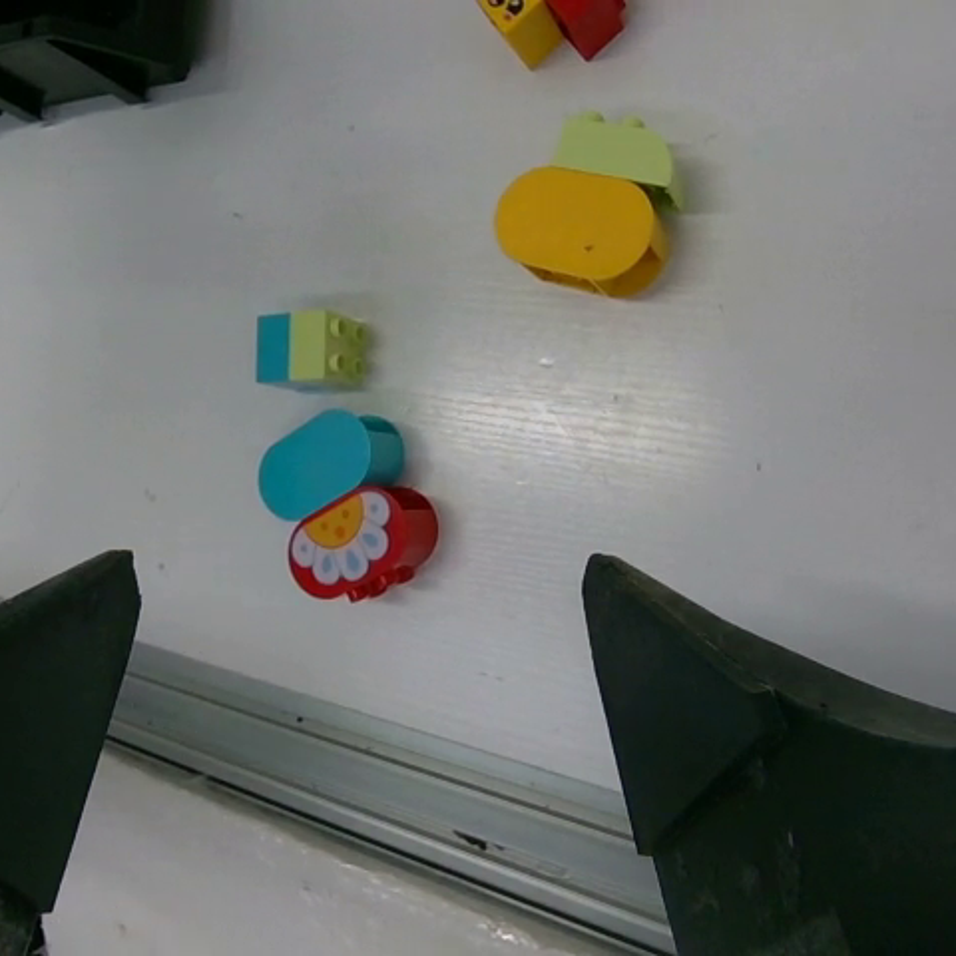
Prompt: From the camera's view, which way should the teal-and-lime brick located at [311, 347] not be slid if it is meant to get closer to the yellow rounded brick located at [580, 230] sideways: right or left?
Response: Left

Prompt: Which of the teal rounded brick located at [325, 463] or the yellow rounded brick located at [580, 230] survives longer if the picture is cropped upward from its bottom?
Response: The yellow rounded brick

Prompt: In a pixel editor, which arrow, right or left, would you hold to drag a marker placed on the teal-and-lime brick located at [311, 347] over to the yellow rounded brick located at [580, 230]?
Response: Right

Prompt: If you spun the picture half a turn, which of the teal rounded brick located at [325, 463] or the yellow rounded brick located at [580, 230] would sit higher in the frame?
Response: The teal rounded brick

